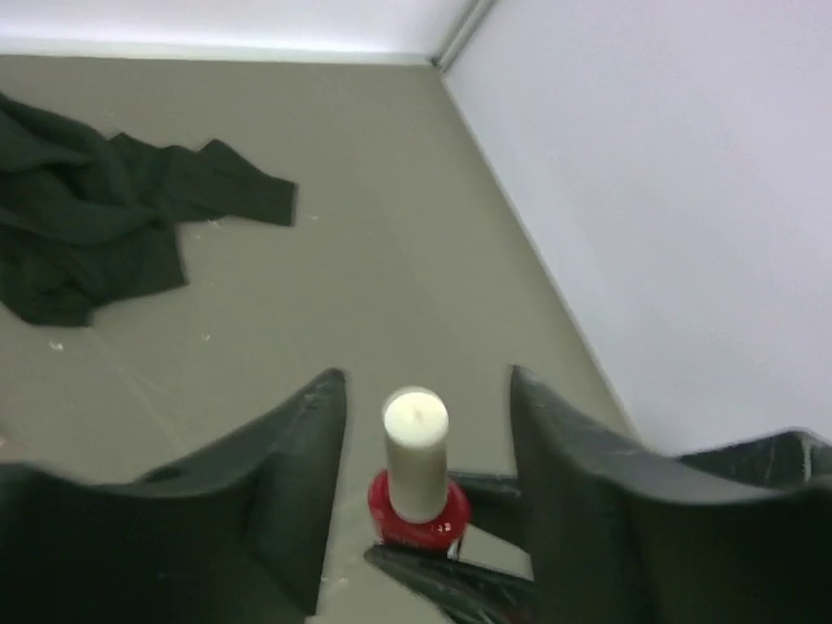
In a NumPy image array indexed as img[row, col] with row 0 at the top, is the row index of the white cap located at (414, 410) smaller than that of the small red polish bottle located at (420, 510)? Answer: Yes
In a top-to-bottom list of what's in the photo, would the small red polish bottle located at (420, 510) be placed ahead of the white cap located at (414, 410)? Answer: No
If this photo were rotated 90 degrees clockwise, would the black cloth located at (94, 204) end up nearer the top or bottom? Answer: Top
